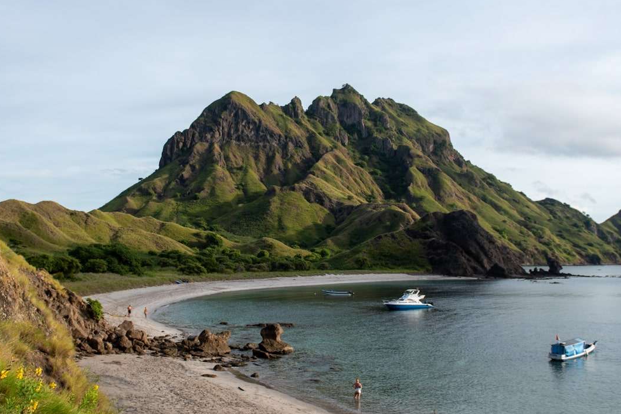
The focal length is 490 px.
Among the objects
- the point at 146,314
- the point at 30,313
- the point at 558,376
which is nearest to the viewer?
the point at 30,313

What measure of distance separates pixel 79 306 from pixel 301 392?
889 inches

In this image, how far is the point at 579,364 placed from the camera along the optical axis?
49.3 metres

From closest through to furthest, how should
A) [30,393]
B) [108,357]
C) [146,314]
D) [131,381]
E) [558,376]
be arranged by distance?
[30,393]
[131,381]
[108,357]
[558,376]
[146,314]

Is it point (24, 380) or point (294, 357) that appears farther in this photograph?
point (294, 357)

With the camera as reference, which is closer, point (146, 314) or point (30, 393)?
point (30, 393)

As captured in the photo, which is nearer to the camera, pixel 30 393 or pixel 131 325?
pixel 30 393

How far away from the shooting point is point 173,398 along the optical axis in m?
27.6

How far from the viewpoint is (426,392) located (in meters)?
37.5

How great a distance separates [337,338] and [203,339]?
1906 cm

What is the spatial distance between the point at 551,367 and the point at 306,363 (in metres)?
23.6

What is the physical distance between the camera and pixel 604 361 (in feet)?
168

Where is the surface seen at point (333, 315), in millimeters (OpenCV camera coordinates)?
(3818, 17849, 79947)

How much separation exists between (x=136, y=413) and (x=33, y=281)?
16.4 m

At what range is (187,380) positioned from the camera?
107ft

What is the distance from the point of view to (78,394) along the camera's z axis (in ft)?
56.6

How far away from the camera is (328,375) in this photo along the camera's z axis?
41078 mm

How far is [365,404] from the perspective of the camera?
33.5 m

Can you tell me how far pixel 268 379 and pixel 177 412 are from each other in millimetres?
13790

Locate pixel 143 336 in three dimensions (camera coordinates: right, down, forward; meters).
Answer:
(-15.90, 12.35, 46.01)

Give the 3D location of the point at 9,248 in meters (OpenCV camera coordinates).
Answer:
(-22.14, 3.09, 35.30)

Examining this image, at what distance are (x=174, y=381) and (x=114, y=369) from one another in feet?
14.6

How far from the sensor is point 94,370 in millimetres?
31403
